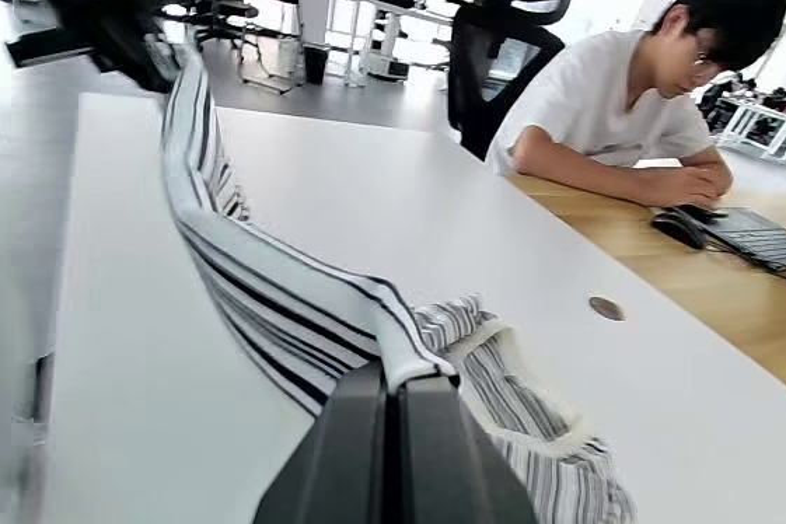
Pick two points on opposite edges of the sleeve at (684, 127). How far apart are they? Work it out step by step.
Physical size ≈ 10.8 cm
Opposite edges: (657, 142), (702, 119)
Size in the image = sqrt((702 - 657)^2 + (142 - 119)^2) = 51 px
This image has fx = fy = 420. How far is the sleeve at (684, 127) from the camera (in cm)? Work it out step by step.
Distance = focal length * physical size / size in the image = 420 * 10.8 / 51 = 88.9 cm
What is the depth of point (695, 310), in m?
0.545
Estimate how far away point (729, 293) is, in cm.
60.7
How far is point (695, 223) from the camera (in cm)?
75.4
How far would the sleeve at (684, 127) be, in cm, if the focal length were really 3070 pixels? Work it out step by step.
Distance = focal length * physical size / size in the image = 3070 * 10.8 / 51 = 650.1 cm
